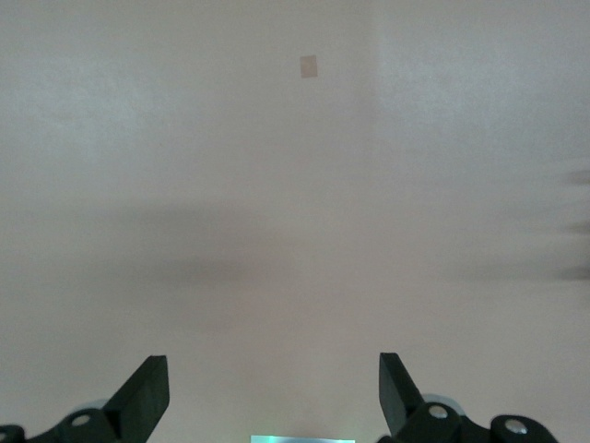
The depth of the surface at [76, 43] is 0.52 m.
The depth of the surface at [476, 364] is 0.61 m.
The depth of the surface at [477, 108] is 0.52 m.
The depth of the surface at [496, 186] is 0.54 m.
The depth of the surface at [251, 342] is 0.62 m.
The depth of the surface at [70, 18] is 0.52 m.
